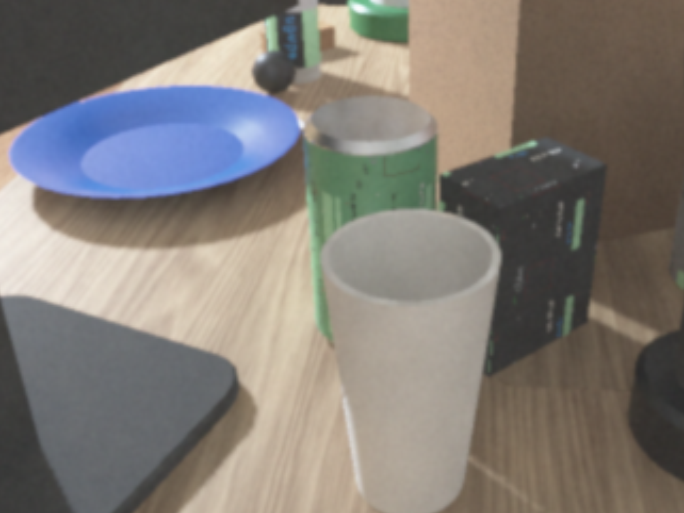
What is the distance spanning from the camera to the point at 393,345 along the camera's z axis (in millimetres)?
287

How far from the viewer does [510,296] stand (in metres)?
0.39

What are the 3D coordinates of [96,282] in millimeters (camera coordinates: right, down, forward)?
(-141, 13, 504)

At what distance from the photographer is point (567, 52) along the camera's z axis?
436 millimetres

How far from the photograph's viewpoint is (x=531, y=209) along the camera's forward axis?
37.1 cm

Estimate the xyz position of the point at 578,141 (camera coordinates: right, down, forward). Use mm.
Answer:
(142, -69, 469)

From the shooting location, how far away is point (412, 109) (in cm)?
40.0

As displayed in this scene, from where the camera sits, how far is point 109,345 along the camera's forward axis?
43.6cm

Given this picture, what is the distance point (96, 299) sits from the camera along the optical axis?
1.606ft

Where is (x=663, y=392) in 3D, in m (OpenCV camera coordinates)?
(0.140, 0.060, 0.343)

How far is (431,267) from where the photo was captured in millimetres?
337

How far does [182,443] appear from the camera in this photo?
0.38 metres
